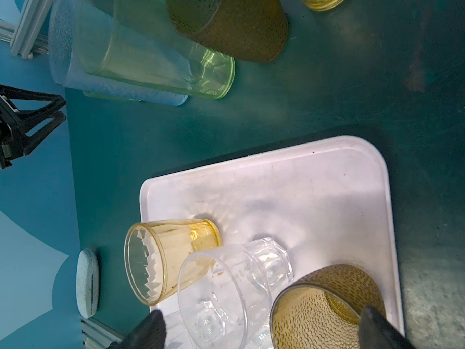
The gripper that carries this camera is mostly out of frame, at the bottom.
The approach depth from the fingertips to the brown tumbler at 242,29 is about 15.8 cm.
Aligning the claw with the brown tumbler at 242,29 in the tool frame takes 0.9 cm to the left and 11.1 cm up.
